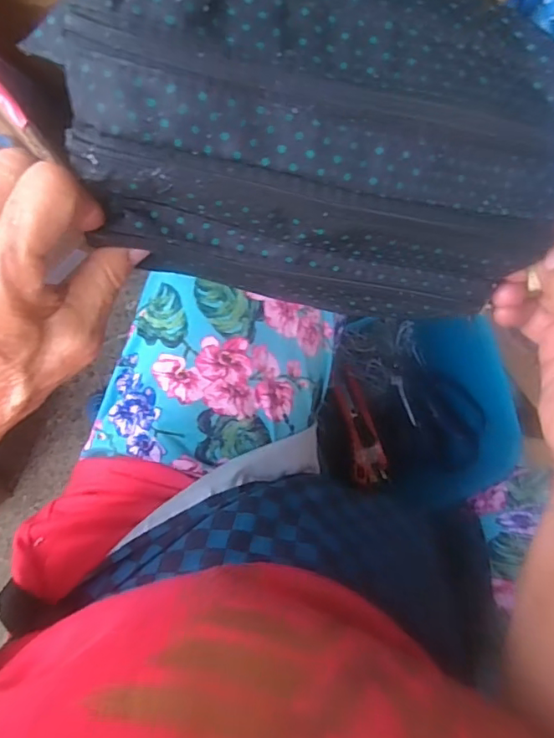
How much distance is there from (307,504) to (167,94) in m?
0.240

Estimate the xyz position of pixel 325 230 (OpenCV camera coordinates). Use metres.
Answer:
(0.020, -0.059, 0.228)

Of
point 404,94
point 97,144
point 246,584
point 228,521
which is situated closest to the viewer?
point 97,144

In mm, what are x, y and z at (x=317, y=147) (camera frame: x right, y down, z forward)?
(16, -87, 208)

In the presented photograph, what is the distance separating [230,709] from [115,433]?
0.739ft

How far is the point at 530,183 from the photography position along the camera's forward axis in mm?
235

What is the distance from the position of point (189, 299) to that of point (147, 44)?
6.79 inches

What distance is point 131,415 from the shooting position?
1.196 ft

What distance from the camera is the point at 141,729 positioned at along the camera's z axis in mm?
170

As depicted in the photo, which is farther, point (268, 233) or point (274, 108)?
point (268, 233)

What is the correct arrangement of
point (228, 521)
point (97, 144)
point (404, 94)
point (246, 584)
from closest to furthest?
point (97, 144) < point (404, 94) < point (246, 584) < point (228, 521)

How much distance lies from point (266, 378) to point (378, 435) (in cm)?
25.1

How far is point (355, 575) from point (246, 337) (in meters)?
0.151

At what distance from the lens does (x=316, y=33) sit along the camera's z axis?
0.201 meters

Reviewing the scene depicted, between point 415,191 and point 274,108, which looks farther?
point 415,191

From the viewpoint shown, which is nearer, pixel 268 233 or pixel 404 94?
pixel 404 94

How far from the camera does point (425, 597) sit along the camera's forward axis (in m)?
0.328

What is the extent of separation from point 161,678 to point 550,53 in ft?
0.943

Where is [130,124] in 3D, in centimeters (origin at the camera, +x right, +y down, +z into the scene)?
(-5.3, -8.8, 18.9)

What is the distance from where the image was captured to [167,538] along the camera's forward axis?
0.315m

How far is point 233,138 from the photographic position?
0.200m

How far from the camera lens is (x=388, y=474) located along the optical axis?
556mm

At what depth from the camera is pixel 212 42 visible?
18.7cm
